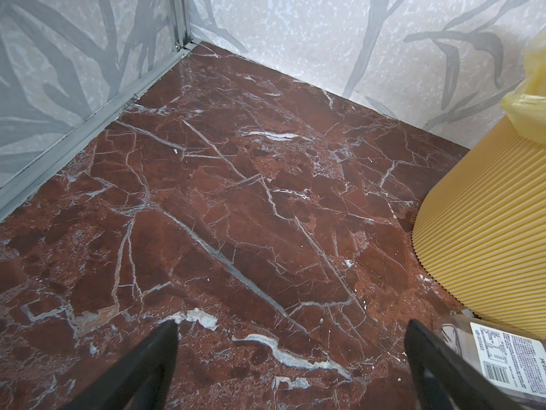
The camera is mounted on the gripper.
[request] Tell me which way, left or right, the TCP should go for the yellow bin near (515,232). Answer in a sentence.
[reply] Relative to the end effector, the yellow bin near (515,232) falls on the right.
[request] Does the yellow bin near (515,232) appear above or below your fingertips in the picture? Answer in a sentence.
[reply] The yellow bin near (515,232) appears above the fingertips in the picture.
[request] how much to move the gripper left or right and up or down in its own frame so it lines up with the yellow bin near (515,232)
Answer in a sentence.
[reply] The sideways and vertical offset from the gripper's axis to the yellow bin near (515,232) is 8.6 inches right and 1.3 inches down.
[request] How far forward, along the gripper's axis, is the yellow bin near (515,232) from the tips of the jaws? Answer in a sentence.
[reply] In the gripper's forward direction, the gap from the tips to the yellow bin near (515,232) measures 4.8 inches.
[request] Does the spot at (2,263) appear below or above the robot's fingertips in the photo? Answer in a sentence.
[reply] In the photo, the spot at (2,263) is above the robot's fingertips.
